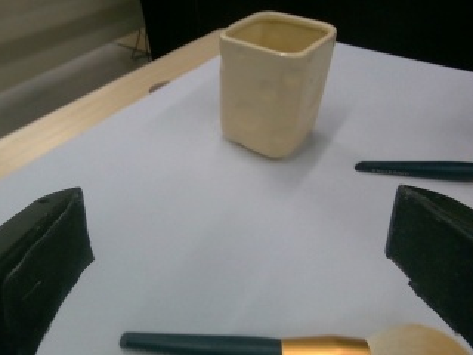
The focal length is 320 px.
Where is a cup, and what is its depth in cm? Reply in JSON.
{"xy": [280, 107], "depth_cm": 27.0}
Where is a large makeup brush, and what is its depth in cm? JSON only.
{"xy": [411, 339], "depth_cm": 17.4}
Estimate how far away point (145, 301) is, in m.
0.22
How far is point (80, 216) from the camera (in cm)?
8.5
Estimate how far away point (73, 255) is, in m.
0.08
